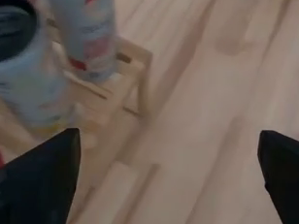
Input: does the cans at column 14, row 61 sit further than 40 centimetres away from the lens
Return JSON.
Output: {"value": false}
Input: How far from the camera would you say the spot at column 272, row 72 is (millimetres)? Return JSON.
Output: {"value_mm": 569}
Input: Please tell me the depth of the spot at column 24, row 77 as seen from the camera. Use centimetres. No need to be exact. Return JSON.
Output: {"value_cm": 20}
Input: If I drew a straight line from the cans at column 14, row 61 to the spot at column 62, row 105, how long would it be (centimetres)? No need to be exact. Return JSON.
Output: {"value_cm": 9}
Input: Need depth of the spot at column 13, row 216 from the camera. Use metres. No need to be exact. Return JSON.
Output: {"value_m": 0.06}
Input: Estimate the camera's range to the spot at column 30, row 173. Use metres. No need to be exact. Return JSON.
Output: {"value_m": 0.07}
